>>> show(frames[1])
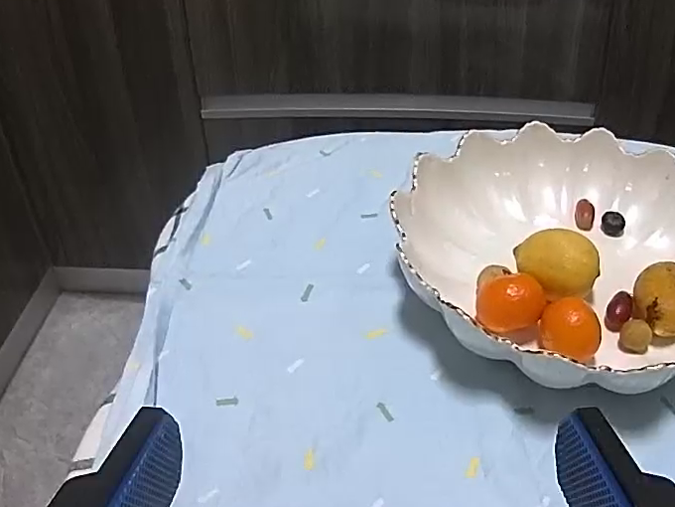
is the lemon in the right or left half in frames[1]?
right

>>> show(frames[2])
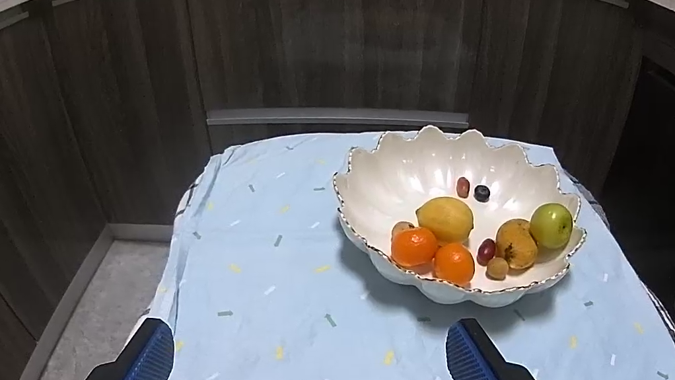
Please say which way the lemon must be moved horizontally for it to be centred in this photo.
left

